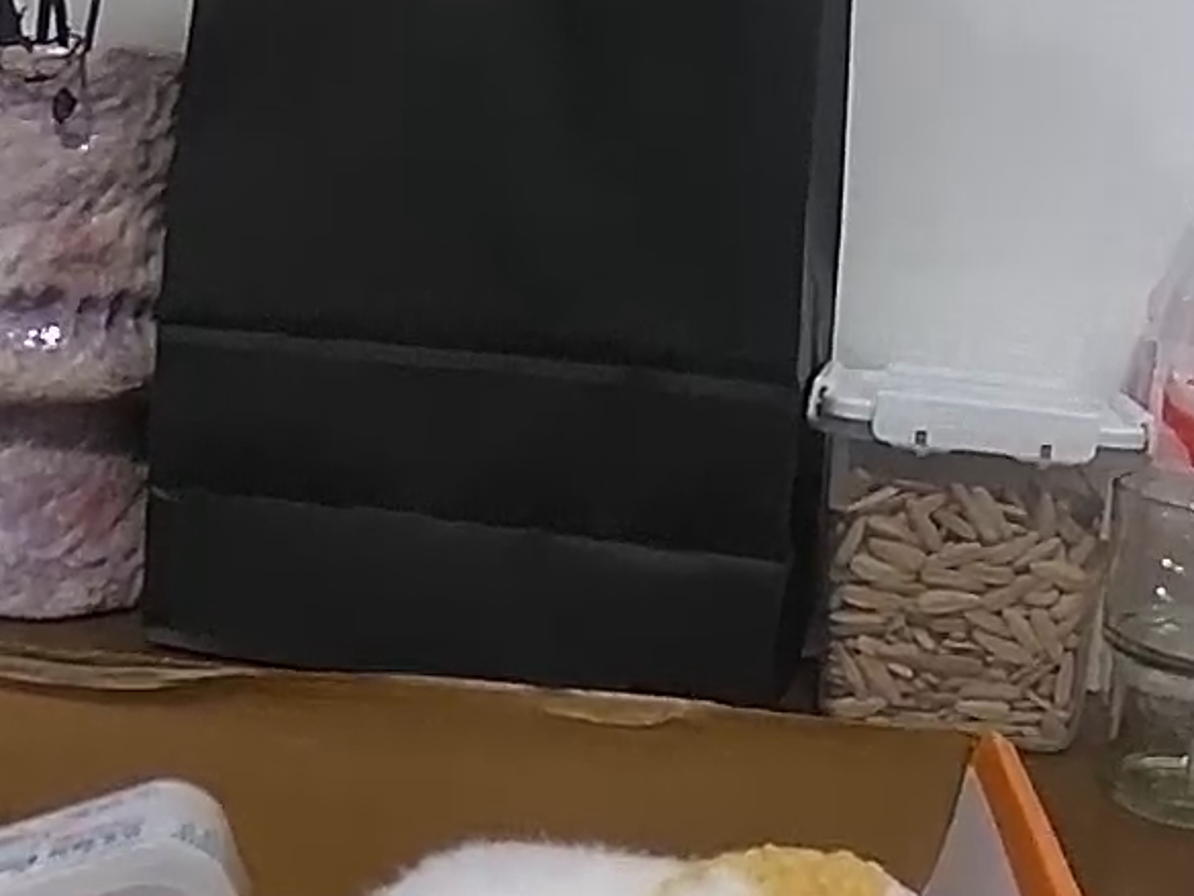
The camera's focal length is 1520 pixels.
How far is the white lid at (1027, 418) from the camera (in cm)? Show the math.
Actual span ≈ 11.9 cm
Edges: (815, 395), (1148, 432)
Span in pixels = √((1148 - 815)² + (432 - 395)²) = 335 px
Distance from the camera = focal length × actual span / span in pixels = 1520 × 11.9 / 335 = 54.0 cm
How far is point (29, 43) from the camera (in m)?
0.545
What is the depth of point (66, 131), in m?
0.549
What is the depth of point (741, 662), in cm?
54.7
